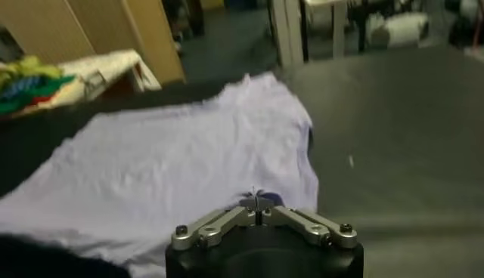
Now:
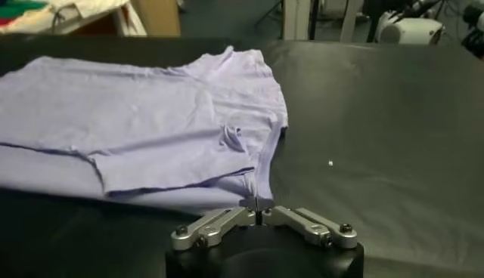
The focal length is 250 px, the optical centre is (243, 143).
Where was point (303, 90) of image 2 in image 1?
[314, 107]
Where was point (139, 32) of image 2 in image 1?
[152, 83]
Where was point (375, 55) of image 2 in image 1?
[369, 64]
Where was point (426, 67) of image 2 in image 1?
[416, 66]
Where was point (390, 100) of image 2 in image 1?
[390, 100]
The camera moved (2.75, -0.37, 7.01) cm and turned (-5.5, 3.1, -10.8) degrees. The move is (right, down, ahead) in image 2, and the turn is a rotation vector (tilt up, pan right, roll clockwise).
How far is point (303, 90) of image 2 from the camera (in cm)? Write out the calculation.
Match in image 1: (314, 107)
Lens distortion: small
Without the rotation = (314, 107) rotated by (5.5, -3.1, 10.8) degrees = (308, 96)
Shift in y = 96 - 90 = 6 px, too small to triangulate
Depth by eye ≈ 42.6 cm
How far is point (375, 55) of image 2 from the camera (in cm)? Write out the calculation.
Match in image 1: (369, 64)
Lens distortion: small
Without the rotation = (369, 64) rotated by (5.5, -3.1, 10.8) degrees = (371, 64)
Shift in y = 64 - 55 = 9 px, too small to triangulate
Depth by eye ≈ 51.4 cm
